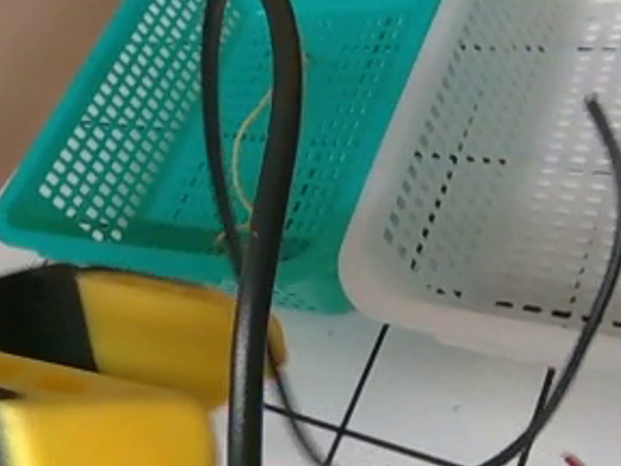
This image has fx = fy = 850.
From the lens, the point at (598,193) is about 0.517 metres away.
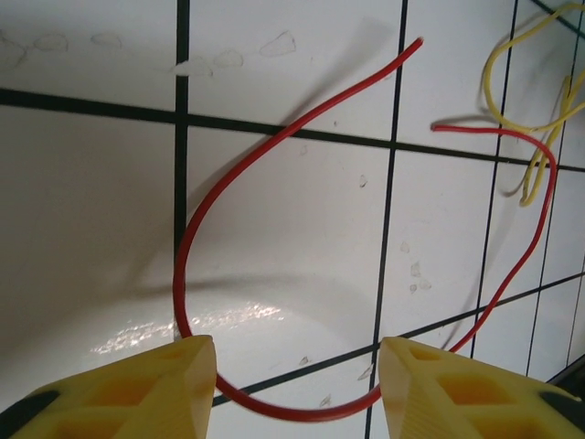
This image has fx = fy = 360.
From the lens, the point at (247,84) is about 0.122 metres away.
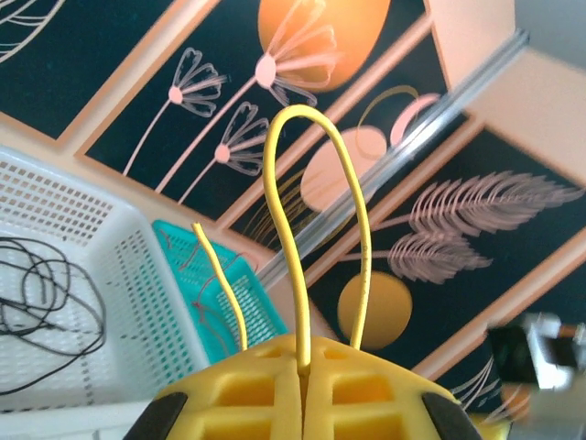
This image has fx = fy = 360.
From the lens, the point at (97,178) is about 0.598 metres away.
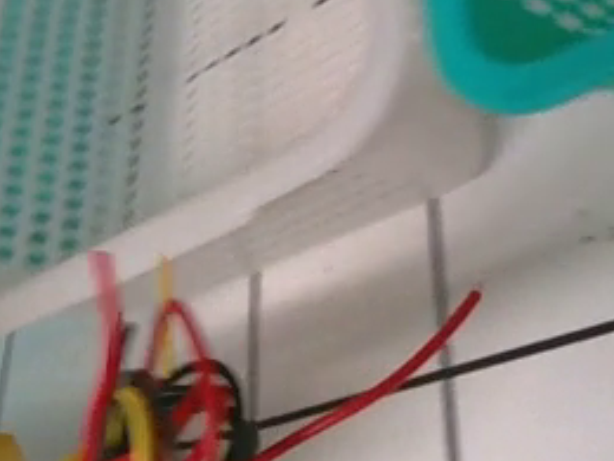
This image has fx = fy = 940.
From the lens, the point at (57,143) is about 0.461 metres away.
